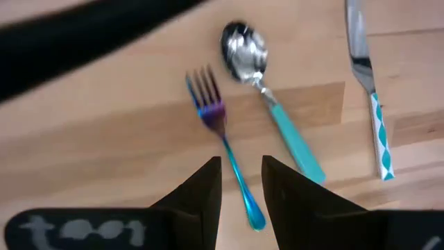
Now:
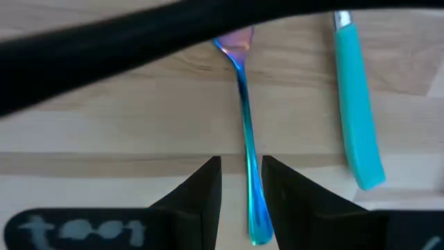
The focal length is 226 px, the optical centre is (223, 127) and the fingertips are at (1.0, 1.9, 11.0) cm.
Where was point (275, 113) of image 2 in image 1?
[248, 153]
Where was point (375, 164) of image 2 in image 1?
[316, 167]
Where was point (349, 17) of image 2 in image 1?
[273, 97]
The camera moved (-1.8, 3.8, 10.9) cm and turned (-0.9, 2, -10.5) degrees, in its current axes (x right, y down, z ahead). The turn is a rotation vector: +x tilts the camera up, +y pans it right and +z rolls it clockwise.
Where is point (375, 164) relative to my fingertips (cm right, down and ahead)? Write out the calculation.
Match in image 1: (316, 167)
Lens distortion: small
Corrected for the turn = (316, 167) rotated by (0.9, -2, 10.5) degrees = (298, 178)
Disparity in x = 298 - 375 = -77 px
Pixels from centre = 298 - 223 = 75 px
Depth = (focal length × move right - pixels from centre × move ahead) / disparity = (226 × (-1.8) - 75 × 10.9) / (-77) = (-406.8 - 817.5) / (-77) = -1224.3 / (-77) = 15.9 cm
Right of the camera ≈ 10.9 cm
Down from the camera ≈ 2.6 cm
From the fingertips = (right, down, depth) - fingertips = (10.9, 2.6, 15.9) - (1.0, 1.9, 11.0) = (9.9, 0.7, 4.9) cm
If I closed now, would that point be between the fingertips? no
